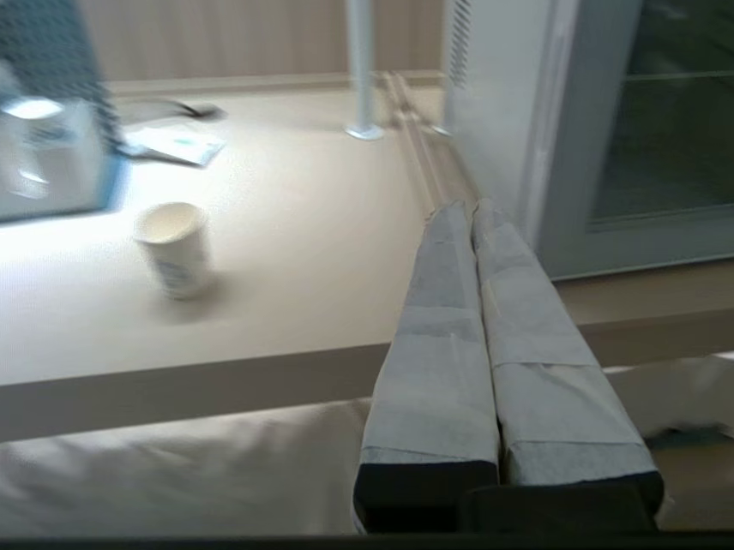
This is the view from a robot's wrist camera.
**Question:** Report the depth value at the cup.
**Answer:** Roughly 59.5 cm

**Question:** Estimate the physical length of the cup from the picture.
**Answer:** Roughly 10.6 cm

